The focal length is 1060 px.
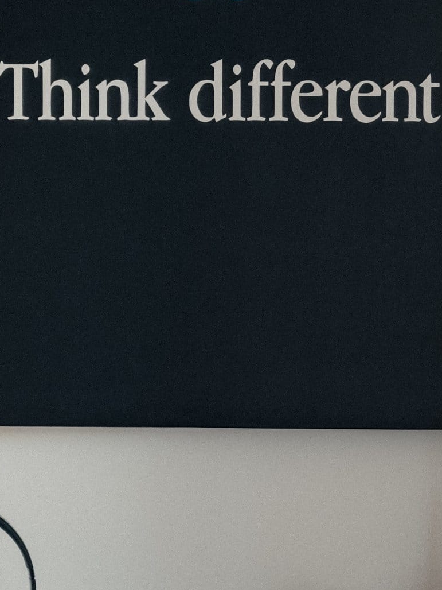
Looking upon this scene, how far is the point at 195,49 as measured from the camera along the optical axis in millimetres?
1566

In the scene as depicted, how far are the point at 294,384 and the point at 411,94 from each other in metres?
0.46

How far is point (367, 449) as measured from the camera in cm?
159

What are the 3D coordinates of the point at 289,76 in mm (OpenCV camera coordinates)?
(102, -325, 1568)

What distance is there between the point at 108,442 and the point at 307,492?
0.31m

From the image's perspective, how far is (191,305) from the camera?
5.12 ft

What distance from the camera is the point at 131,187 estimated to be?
156 centimetres

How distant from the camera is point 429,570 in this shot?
1.59 metres

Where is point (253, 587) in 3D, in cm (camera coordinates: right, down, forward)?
(5, 44, 159)

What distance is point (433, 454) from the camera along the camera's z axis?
1594 mm

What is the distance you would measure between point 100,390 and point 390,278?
18.0 inches

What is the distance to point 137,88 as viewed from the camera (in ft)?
5.14

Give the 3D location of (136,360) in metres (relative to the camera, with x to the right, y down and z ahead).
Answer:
(-0.13, 0.10, 1.56)

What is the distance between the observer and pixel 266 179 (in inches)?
61.7

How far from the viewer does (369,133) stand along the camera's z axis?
1569 millimetres

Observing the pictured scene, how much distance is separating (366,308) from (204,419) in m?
0.29

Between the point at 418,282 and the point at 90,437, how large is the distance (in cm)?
54

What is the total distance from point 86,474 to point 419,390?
0.51 m
